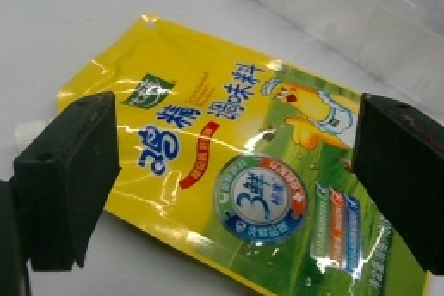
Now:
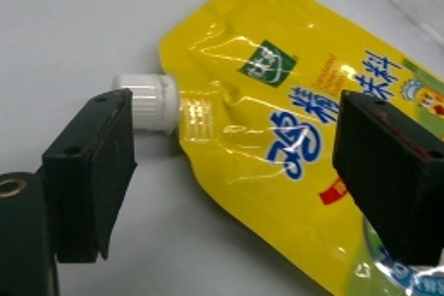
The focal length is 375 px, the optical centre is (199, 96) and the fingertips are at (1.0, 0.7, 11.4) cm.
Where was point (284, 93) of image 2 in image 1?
[154, 112]
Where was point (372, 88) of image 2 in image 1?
[237, 92]
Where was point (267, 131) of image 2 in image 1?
[137, 144]
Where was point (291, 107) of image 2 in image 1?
[155, 121]
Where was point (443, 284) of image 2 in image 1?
[273, 229]
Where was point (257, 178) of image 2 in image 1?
[131, 180]
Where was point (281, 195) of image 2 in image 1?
[150, 189]
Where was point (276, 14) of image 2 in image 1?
[160, 50]
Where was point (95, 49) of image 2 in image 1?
[12, 110]
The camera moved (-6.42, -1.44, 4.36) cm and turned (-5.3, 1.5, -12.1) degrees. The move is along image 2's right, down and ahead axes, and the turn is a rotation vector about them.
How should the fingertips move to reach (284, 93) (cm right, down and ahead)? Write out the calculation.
Match in image 1: (154, 112)
Lens distortion: small
Corrected for the turn = (154, 112) rotated by (5.3, -1.5, 12.1) degrees = (145, 67)
Shift in x = 145 - 284 = -139 px
Pixels from centre = 145 - 199 = -54 px
Depth = (focal length * move right - pixels from centre * move ahead) / shift = (375 * (-6.42) - (-54) * 4.36) / (-139) = (-2407.5 - (-235.44)) / (-139) = -2172.06 / (-139) = 15.6 cm
Right of the camera = (x - centre x) * depth / focal length = (284 - 199) * 15.6 / 375 = 3.5 cm
Down from the camera = (y - centre y) * depth / focal length = (93 - 96) * 15.6 / 375 = -0.1 cm
From the fingertips = (right, down, depth) - fingertips = (3.5, -0.1, 15.6) - (1.0, 0.7, 11.4) = (2.5, -0.8, 4.2) cm
Is that point where the fingertips would close? no
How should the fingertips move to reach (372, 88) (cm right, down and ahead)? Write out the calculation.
Match in image 1: (237, 92)
Lens distortion: small
Corrected for the turn = (237, 92) rotated by (5.3, -1.5, 12.1) degrees = (231, 65)
Shift in x = 231 - 372 = -141 px
Pixels from centre = 231 - 199 = 32 px
Depth = (focal length * move right - pixels from centre * move ahead) / shift = (375 * (-6.42) - 32 * 4.36) / (-141) = (-2407.5 - 139.52) / (-141) = -2547.02 / (-141) = 18.1 cm
Right of the camera = (x - centre x) * depth / focal length = (372 - 199) * 18.1 / 375 = 8.4 cm
Down from the camera = (y - centre y) * depth / focal length = (88 - 96) * 18.1 / 375 = -0.4 cm
From the fingertips = (right, down, depth) - fingertips = (8.4, -0.4, 18.1) - (1.0, 0.7, 11.4) = (7.4, -1.1, 6.7) cm
Is that point where the fingertips would close? no
